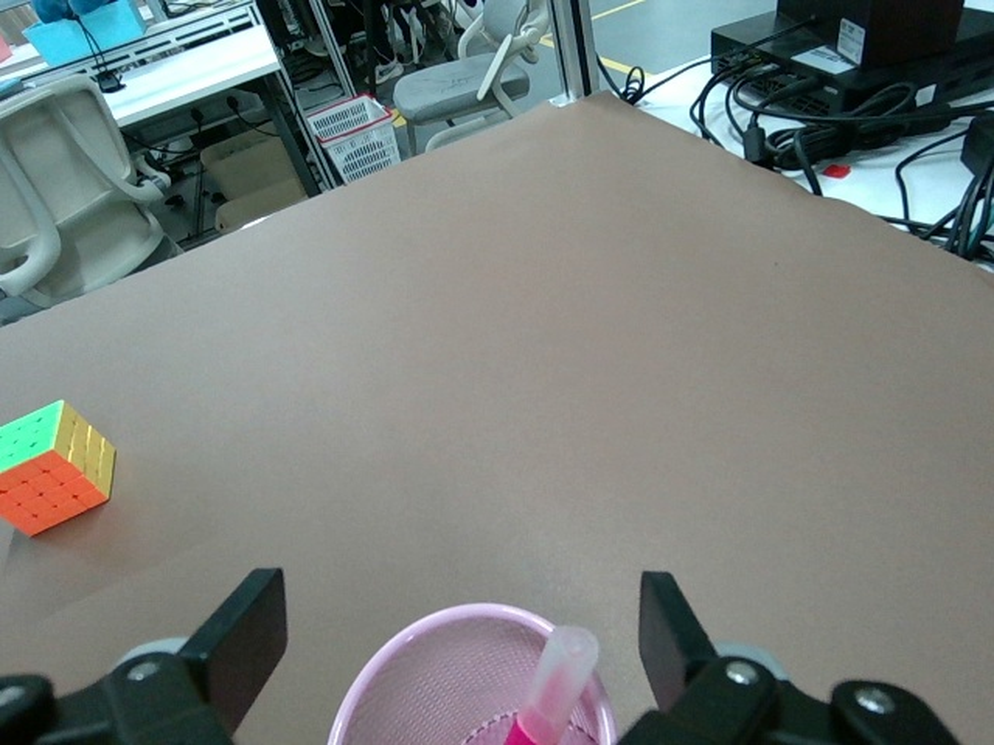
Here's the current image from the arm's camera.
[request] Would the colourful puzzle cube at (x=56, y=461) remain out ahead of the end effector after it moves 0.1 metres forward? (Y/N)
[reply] Y
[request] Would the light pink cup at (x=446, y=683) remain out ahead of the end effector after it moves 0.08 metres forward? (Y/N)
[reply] N
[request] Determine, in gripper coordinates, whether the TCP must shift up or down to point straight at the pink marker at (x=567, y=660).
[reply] down
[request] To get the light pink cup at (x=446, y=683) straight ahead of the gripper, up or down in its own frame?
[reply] down
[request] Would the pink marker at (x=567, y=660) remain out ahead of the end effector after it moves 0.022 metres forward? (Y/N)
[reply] N
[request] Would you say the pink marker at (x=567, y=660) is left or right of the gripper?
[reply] right
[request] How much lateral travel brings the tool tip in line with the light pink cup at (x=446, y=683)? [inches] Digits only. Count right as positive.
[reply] -0.4
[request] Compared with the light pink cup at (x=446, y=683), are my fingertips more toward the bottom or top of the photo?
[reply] top
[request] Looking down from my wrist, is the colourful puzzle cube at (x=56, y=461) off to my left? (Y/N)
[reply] Y
